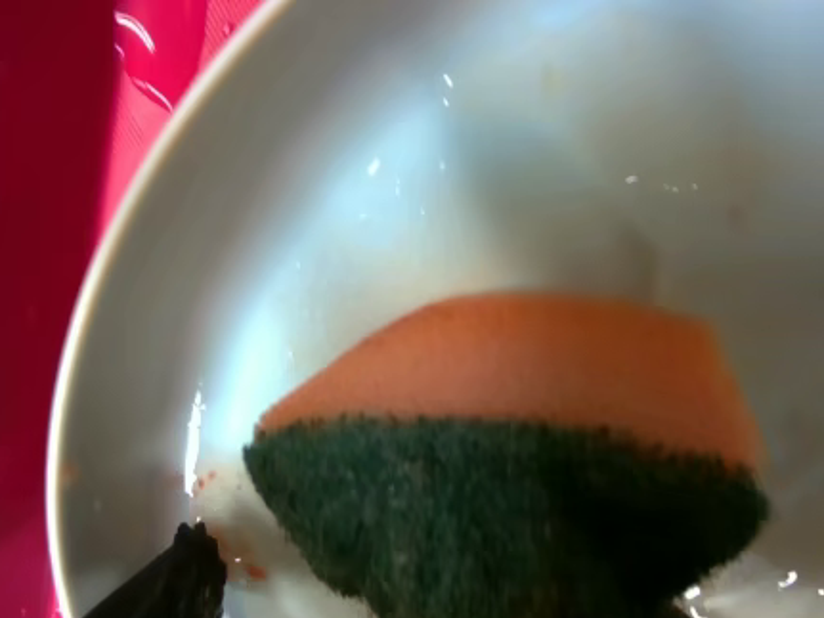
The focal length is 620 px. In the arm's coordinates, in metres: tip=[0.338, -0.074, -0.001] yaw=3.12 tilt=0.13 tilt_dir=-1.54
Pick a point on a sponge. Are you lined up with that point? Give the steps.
Sponge: pixel (499, 469)
Spot straight below the gripper: (382, 566)
Offset right in the picture ≈ 0.015 m
Offset up in the picture ≈ 0.023 m
Picture right, in the arm's axes = (cos(yaw), sin(yaw)) = (cos(3.12), sin(3.12)) = (-1.000, 0.022)
Picture up, in the arm's axes = (-sin(yaw), cos(yaw)) = (-0.022, -1.000)
Move = offset right · picture right + offset up · picture up = 0.015 · (-1.000, 0.022) + 0.023 · (-0.022, -1.000) = (-0.016, -0.023) m
Target = tip + move = (0.338, -0.074) + (-0.016, -0.023) = (0.322, -0.097) m
Length of the move = √((-0.016)² + (-0.023)²) = 0.028 m
Lined up (within 0.02 m)? 0.028 ≥ 0.02, so no
